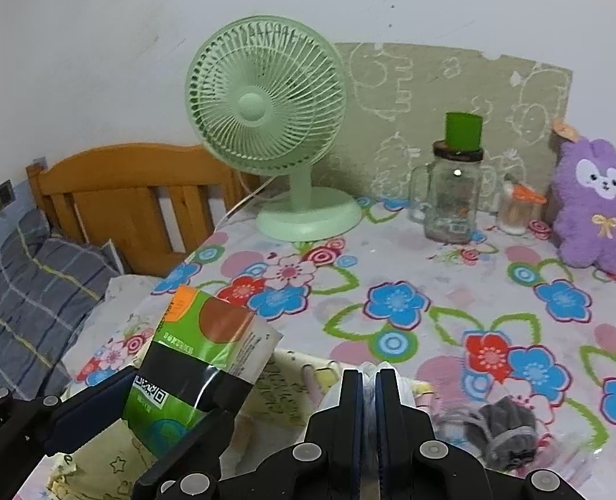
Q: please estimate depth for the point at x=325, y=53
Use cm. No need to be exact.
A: Approximately 37 cm
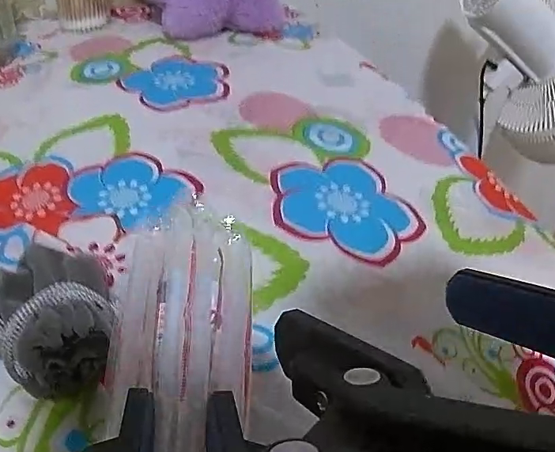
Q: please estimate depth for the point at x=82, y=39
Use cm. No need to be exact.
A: Approximately 42 cm
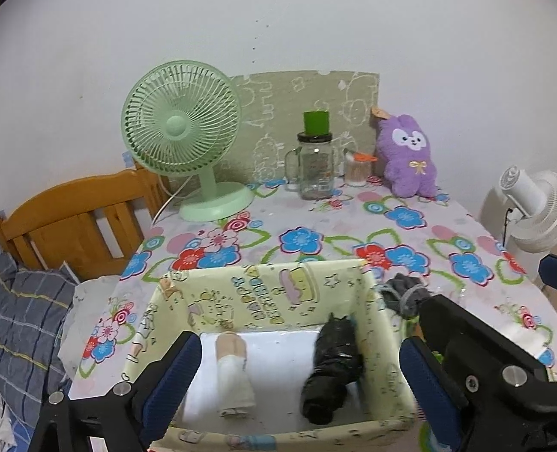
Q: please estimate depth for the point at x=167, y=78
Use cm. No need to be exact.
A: Approximately 36 cm
